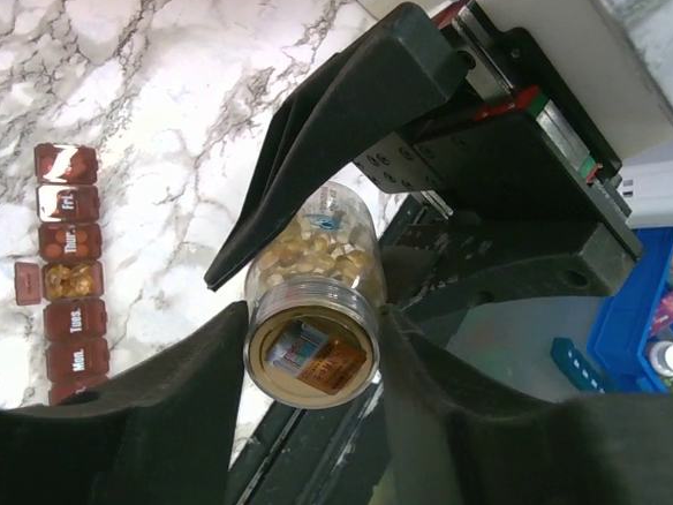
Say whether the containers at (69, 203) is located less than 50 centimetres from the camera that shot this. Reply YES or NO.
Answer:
YES
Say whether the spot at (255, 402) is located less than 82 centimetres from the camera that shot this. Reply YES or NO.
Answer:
YES
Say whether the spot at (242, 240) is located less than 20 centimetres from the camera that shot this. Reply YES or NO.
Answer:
YES
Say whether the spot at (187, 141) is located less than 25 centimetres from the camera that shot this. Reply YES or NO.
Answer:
NO
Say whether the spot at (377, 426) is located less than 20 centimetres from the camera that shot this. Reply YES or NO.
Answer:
NO
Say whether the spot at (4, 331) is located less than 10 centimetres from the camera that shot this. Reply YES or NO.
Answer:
NO
